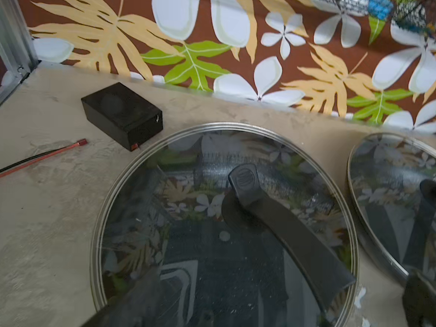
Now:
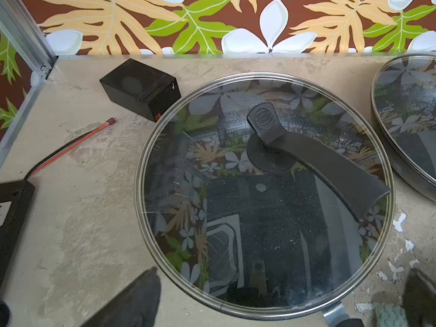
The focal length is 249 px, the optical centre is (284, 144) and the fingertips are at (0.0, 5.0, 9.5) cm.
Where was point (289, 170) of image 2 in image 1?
[259, 234]
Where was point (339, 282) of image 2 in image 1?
out of view
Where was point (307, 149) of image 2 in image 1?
[282, 222]
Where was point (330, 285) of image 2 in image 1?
out of view
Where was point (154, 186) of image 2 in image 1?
[113, 220]
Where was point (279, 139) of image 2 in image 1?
[256, 203]
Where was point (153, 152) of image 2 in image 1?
[123, 187]
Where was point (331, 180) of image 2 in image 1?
[300, 261]
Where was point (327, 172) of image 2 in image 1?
[297, 252]
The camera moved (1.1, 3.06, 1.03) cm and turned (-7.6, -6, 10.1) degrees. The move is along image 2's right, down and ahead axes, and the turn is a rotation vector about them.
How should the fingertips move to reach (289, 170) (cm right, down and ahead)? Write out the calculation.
Match in image 1: (259, 234)
Lens distortion: small, but non-square pixels can throw off triangulation
Depth by eye ≈ 27.9 cm
Right of the camera ≈ 0.5 cm
Down from the camera ≈ 2.7 cm
Offset = (right, down, depth) - fingertips = (0.5, 2.7, 27.9) - (0.0, 5.0, 9.5) = (0.5, -2.3, 18.4) cm
If I closed now, would that point be between the fingertips? no
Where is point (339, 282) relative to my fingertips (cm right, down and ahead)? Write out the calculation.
Match in image 1: out of view, so can't triangulate
Depth by eye ≈ 24.7 cm
Right of the camera ≈ 5.5 cm
Down from the camera ≈ 12.9 cm
Offset = (right, down, depth) - fingertips = (5.5, 12.9, 24.7) - (0.0, 5.0, 9.5) = (5.5, 7.9, 15.2) cm
If I closed now, would that point be between the fingertips? no
